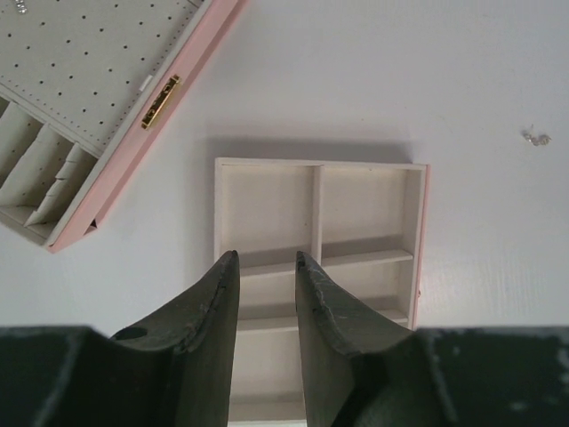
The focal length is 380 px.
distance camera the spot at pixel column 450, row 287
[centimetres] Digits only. 35.4
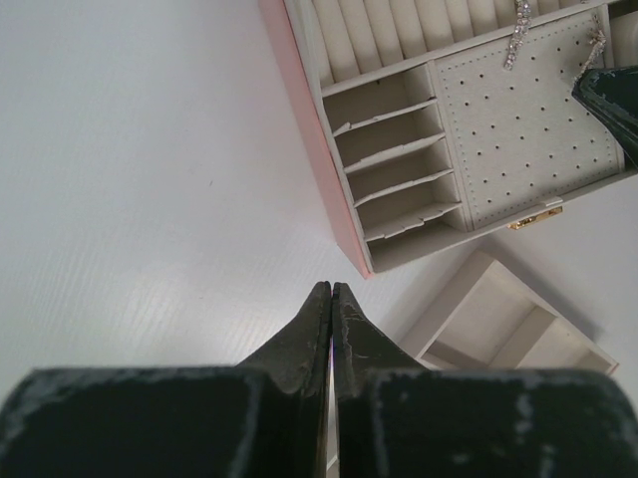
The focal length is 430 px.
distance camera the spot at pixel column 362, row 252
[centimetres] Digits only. 23.3
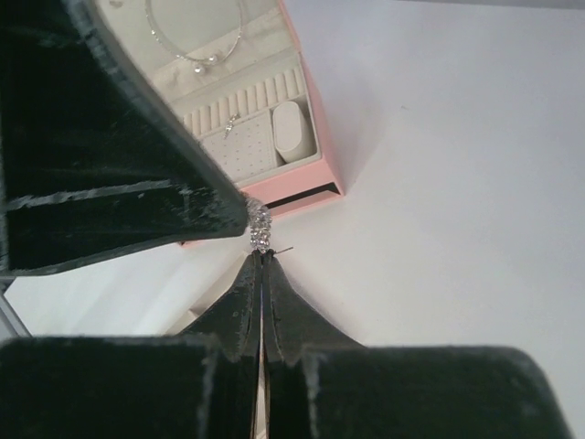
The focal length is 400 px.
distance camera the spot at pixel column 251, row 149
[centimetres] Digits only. 45.3
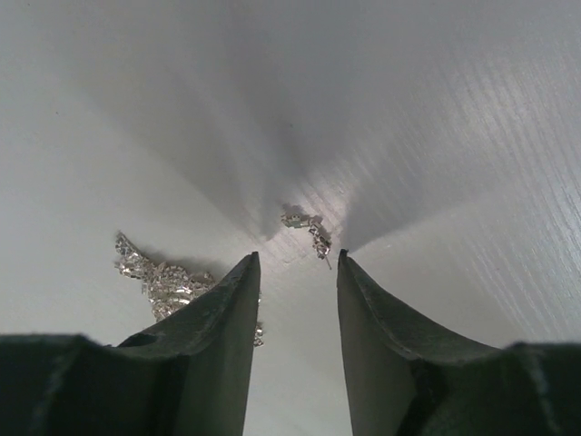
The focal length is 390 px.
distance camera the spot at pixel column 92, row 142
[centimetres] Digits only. 14.4
